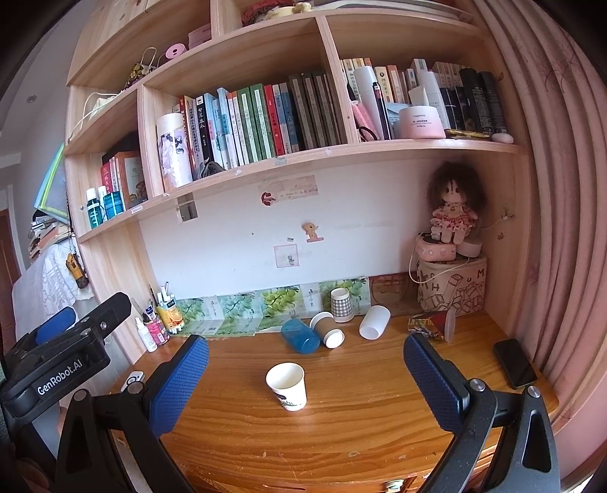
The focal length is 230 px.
(1) How far away does the brown cup near (327, 329) sit from the point where this was shot? Measure in millimetres.
Solution: 573 millimetres.
(2) How far away does the white cup near (374, 322) sit from the point where this was shot? Measure in millimetres.
Solution: 563 millimetres.
(3) How far away does the checked cup near (342, 304) sit from the point where this was shot? Measure in millimetres.
Solution: 663 millimetres.
(4) How far away does the blue cup near (301, 336) sit from the point where this was shot? Measure in millimetres.
Solution: 572 millimetres.
(5) How far away does pixel (231, 108) sit from the point where this was shot? Measure in millimetres.
Solution: 428 millimetres.
